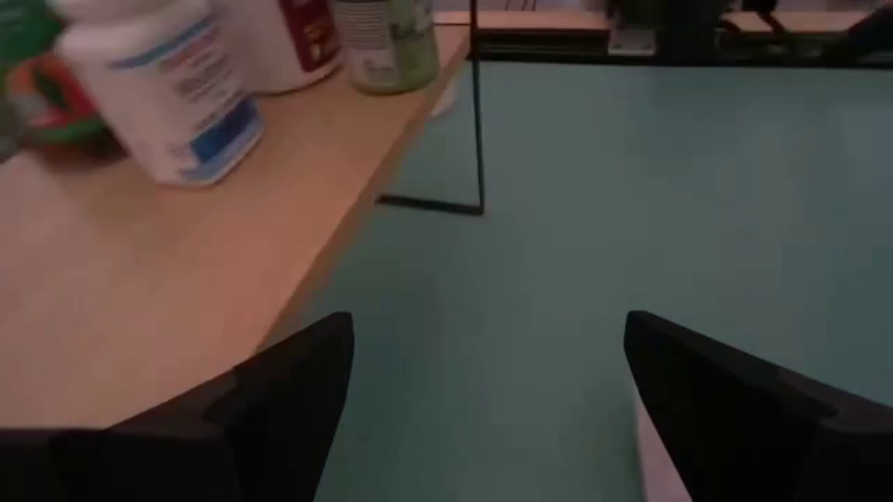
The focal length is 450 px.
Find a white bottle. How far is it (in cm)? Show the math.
Position in the image: (144, 49)
Edges: (102, 113), (221, 29)
Apparent size = sqrt((221 - 102)^2 + (113 - 29)^2) = 146 px
Physical size ≈ 5.6 cm
Distance = focal length * physical size / apparent size = 450 * 5.6 / 146 = 17.3 cm
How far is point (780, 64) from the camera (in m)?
0.459
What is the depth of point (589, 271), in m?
0.318
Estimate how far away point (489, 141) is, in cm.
43.6
